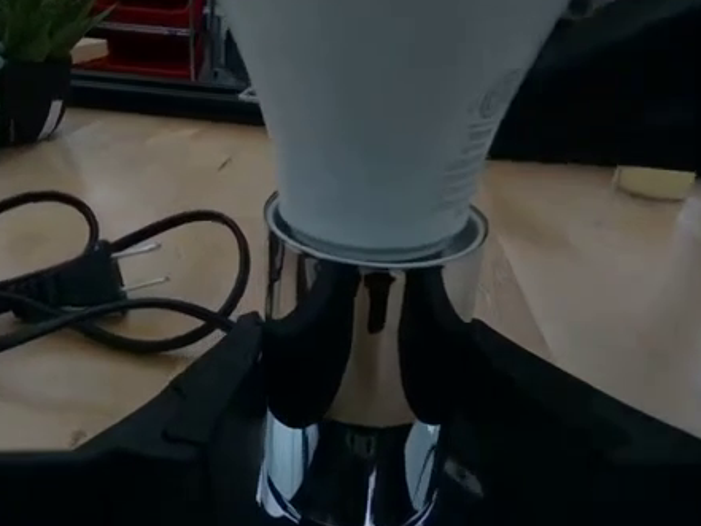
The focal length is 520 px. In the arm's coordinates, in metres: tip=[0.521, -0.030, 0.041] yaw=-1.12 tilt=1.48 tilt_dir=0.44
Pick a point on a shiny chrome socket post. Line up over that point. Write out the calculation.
Shiny chrome socket post: at (367, 318)
Where the gripper would land: (340, 484)
Gap right in the picture ≈ -0.004 m
Gap up in the picture ≈ -0.022 m, ignoring height (the point only appears above the landing spot because of the viewpoint)
Picture right, in the arm's axes = (cos(yaw), sin(yaw)) = (cos(-1.12), sin(-1.12)) = (0.436, -0.900)
Picture up, in the arm's axes = (-sin(yaw), cos(yaw)) = (0.900, 0.436)
Move = gap right × picture right + gap up × picture up = -0.004 × (0.436, -0.900) + (-0.022) × (0.900, 0.436) = (-0.022, -0.006) m
Goal = tip + move = (0.521, -0.030) + (-0.022, -0.006) = (0.499, -0.036) m
Distance to move = √((-0.022)² + (-0.006)²) = 0.023 m
Lined up before moving (within 0.02 m)? 0.023 ≥ 0.02, so no
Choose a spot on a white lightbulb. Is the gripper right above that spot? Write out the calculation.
White lightbulb: at (388, 51)
Where the gripper would land: (340, 484)
Gap right in the picture ≈ -0.008 m, ignoring height (the point only appears right of the landing spot because of the viewpoint)
Gap up in the picture ≈ -0.026 m, ignoring height (the point only appears above the landing spot because of the viewpoint)
Picture right, in the arm's axes = (cos(yaw), sin(yaw)) = (cos(-1.12), sin(-1.12)) = (0.436, -0.900)
Picture up, in the arm's axes = (-sin(yaw), cos(yaw)) = (0.900, 0.436)
Move = gap right × picture right + gap up × picture up = -0.008 × (0.436, -0.900) + (-0.026) × (0.900, 0.436) = (-0.027, -0.004) m
Goal = tip + move = (0.521, -0.030) + (-0.027, -0.004) = (0.494, -0.034) m
Distance to move = √((-0.027)² + (-0.004)²) = 0.027 m
Lined up (within 0.02 m)? 0.027 ≥ 0.02, so no
